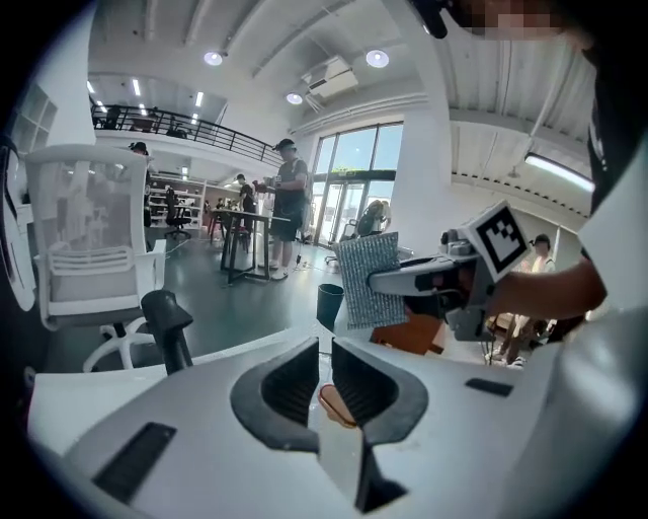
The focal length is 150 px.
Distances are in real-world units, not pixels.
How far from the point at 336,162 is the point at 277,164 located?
7.604 feet

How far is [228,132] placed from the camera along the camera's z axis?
3432 millimetres

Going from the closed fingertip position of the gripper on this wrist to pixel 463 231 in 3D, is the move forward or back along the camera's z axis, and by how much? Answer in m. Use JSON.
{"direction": "forward", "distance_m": 0.031}

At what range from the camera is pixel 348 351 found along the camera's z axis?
0.081 meters

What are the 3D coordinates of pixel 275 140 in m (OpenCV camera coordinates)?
(-1.798, -4.414, 4.622)

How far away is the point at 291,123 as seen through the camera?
4.551m

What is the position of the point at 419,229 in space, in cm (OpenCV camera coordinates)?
(203.9, -65.5, 293.2)

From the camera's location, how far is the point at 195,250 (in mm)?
2210

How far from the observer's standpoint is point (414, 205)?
2.966m

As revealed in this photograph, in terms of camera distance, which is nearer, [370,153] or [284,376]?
[284,376]

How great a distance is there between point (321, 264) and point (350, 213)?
2103mm

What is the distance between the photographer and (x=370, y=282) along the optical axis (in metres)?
0.186

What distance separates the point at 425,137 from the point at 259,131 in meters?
5.063

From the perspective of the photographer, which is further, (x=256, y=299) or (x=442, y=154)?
(x=442, y=154)

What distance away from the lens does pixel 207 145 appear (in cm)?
312.5

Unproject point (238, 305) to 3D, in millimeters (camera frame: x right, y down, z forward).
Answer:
(-760, 403, 1209)

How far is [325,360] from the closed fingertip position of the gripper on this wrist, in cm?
26.5

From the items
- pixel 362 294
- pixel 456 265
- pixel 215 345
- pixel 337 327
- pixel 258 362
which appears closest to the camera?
pixel 258 362

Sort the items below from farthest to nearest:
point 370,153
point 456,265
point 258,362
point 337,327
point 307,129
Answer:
point 307,129, point 370,153, point 337,327, point 456,265, point 258,362

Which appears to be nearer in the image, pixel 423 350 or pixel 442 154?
pixel 423 350

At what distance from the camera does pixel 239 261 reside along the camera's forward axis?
217.6cm

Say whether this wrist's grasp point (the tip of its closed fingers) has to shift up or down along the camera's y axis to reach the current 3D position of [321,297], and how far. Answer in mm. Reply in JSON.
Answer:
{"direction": "down", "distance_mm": 248}

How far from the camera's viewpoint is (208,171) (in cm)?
372.1

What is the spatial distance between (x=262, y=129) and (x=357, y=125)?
3.200 metres

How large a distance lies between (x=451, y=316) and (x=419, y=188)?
3721mm

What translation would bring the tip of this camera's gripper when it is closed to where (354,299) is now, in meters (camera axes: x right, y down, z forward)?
(0.033, 0.000, 0.091)

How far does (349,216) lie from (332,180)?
1.400m
